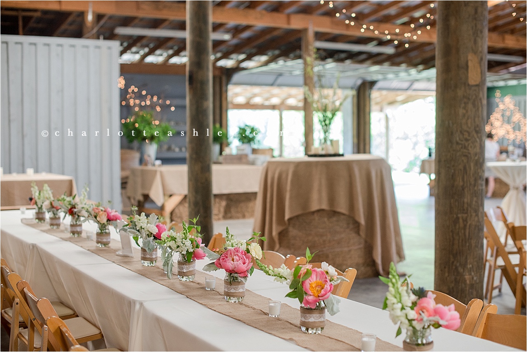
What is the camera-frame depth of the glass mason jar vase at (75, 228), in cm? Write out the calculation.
Edge pixels: (75, 217), (75, 237)
Actual size across the view ≈ 12.8 cm
Size in the image = 237 − 217 = 20 px
Focal length ≈ 560 px
Distance from the camera = focal length × actual size / size in the image = 560 × 12.8 / 20 = 358.4 cm
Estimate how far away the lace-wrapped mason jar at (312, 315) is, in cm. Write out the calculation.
Edge pixels: (320, 301), (320, 333)
Actual size across the view ≈ 10.2 cm
Size in the image = 333 − 301 = 32 px
Distance from the camera = focal length × actual size / size in the image = 560 × 10.2 / 32 = 178.5 cm
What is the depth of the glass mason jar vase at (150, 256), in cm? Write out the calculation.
Edge pixels: (143, 247), (143, 265)
Actual size across the view ≈ 8.7 cm
Size in the image = 265 − 247 = 18 px
Distance from the camera = focal length × actual size / size in the image = 560 × 8.7 / 18 = 270.7 cm
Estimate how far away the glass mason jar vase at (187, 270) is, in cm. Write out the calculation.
Edge pixels: (186, 261), (186, 281)
Actual size across the view ≈ 8.5 cm
Size in the image = 281 − 261 = 20 px
Distance from the camera = focal length × actual size / size in the image = 560 × 8.5 / 20 = 238.0 cm
